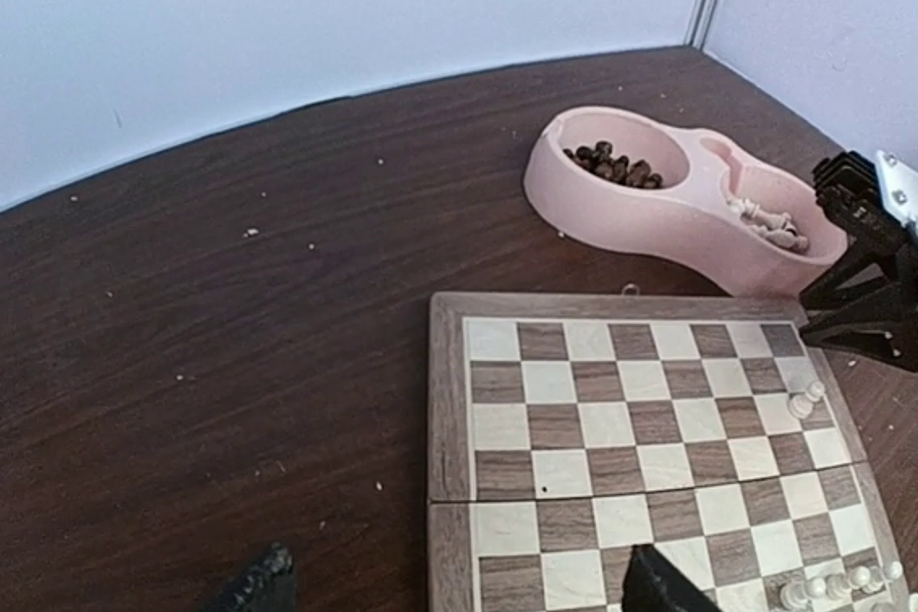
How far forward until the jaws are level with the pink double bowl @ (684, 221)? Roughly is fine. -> 33 cm forward.
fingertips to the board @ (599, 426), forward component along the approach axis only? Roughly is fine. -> Approximately 18 cm.
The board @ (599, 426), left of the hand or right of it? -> Right!
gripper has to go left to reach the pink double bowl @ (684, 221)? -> no
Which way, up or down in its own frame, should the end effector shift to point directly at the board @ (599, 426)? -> Down.
